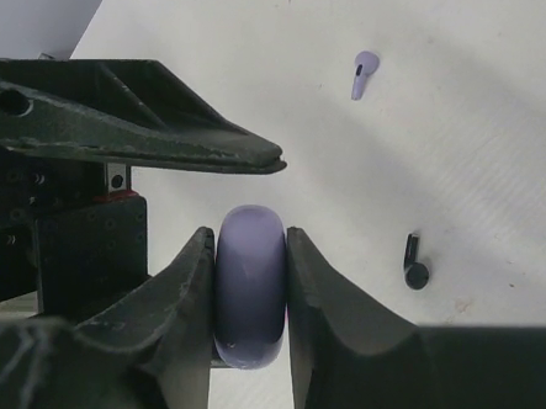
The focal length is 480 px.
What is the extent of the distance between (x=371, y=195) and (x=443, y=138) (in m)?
0.056

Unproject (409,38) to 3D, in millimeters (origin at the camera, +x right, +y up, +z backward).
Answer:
(89, 108, -309)

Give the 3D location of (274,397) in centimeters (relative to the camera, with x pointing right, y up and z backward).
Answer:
(0.1, -13.2, -33.5)

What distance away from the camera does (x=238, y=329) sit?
0.129m

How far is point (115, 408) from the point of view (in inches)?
2.01

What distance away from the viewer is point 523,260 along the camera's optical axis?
0.252 meters

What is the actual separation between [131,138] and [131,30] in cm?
44.2

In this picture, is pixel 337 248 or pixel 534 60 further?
pixel 337 248

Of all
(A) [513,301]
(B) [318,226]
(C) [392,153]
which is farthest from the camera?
(B) [318,226]

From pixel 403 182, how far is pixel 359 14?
130mm

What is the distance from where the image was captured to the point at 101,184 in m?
0.206

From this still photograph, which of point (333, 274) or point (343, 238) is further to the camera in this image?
point (343, 238)

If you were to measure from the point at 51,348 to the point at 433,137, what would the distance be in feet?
0.933

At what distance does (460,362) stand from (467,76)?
282 mm

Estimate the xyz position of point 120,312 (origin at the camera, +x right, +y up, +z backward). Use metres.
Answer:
(-0.026, -0.018, -0.082)

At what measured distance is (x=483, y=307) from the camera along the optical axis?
0.260 m

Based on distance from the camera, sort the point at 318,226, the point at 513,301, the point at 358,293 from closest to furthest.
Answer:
the point at 358,293
the point at 513,301
the point at 318,226

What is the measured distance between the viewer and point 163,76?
18.1 centimetres

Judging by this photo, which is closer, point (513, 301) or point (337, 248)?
point (513, 301)

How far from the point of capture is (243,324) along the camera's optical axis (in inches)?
5.05

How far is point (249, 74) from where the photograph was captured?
39.8 centimetres

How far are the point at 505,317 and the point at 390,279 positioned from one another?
66 millimetres

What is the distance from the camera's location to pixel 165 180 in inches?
17.54
